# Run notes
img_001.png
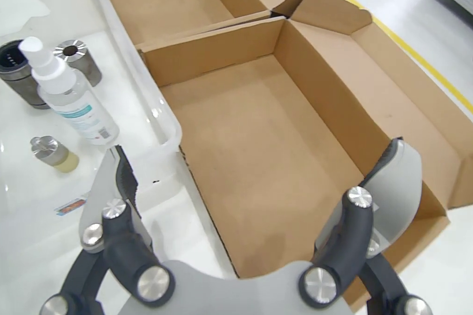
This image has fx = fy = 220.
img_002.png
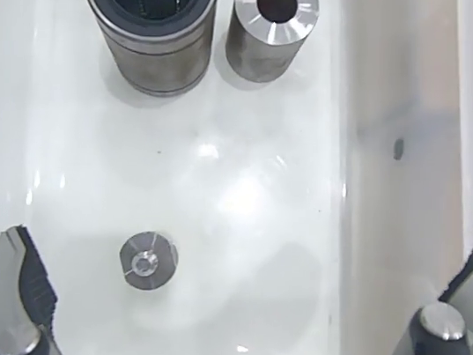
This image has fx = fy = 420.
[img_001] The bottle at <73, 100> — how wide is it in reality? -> 4.1 cm.
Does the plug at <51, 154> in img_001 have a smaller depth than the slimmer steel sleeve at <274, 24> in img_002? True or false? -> False.
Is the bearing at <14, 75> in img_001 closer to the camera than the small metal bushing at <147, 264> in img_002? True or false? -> False.
